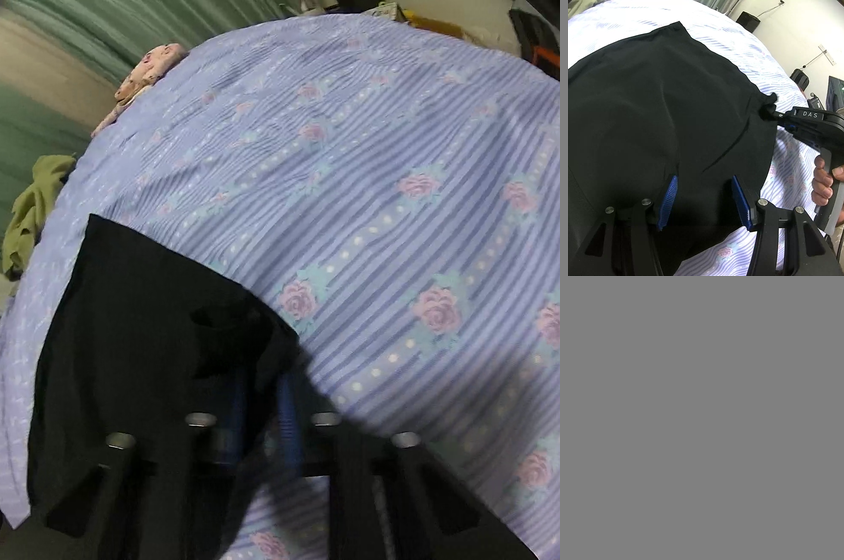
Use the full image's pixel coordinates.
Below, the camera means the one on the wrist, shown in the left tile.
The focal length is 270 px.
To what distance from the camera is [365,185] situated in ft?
0.422

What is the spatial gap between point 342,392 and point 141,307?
0.141 meters

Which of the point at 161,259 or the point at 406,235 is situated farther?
the point at 161,259

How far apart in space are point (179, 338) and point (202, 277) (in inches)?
1.49

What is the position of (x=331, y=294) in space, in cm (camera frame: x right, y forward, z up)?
(2.3, 11.5, -0.6)

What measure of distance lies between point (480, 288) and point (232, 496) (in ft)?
0.486

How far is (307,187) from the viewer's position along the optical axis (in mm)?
144

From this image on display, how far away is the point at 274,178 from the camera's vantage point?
15.8cm

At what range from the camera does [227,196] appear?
0.170 m

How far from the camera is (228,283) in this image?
140mm

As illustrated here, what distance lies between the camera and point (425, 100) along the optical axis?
0.439 ft

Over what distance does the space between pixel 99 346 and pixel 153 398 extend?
0.261ft

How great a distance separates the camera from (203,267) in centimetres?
15.3

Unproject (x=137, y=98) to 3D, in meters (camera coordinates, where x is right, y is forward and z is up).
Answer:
(-0.431, 0.601, 0.586)

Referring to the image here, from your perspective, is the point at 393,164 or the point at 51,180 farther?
the point at 51,180

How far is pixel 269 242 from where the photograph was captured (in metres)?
0.140
